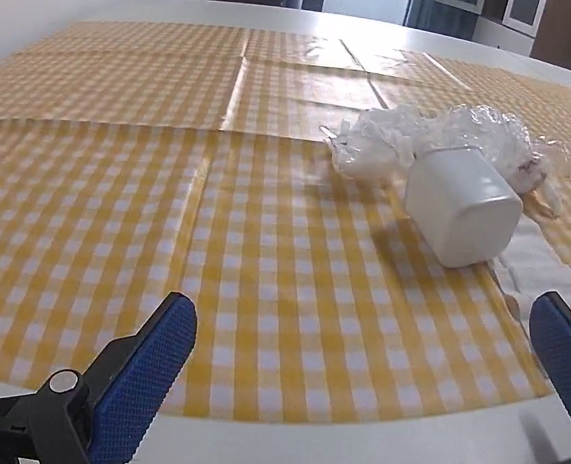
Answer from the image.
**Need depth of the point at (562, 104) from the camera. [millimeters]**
690mm

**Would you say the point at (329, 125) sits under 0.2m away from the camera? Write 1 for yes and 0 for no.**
0

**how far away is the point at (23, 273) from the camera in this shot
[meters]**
0.21m

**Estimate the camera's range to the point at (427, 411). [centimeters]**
18cm

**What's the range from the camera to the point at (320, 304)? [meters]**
0.23m

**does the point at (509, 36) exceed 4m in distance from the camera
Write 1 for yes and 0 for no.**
0

